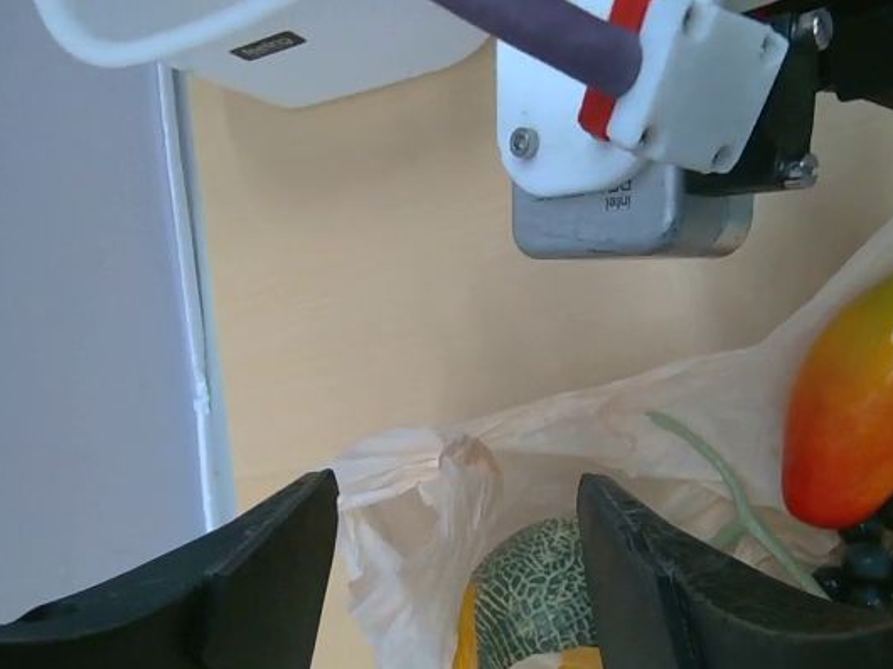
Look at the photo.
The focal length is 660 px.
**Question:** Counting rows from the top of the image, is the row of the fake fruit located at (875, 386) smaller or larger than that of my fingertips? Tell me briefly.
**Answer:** The row number is smaller for the fake fruit located at (875, 386).

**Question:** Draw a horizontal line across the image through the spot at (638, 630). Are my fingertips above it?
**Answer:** Yes.

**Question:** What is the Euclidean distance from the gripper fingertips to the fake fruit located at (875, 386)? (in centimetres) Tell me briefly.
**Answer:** Distance is 20cm.

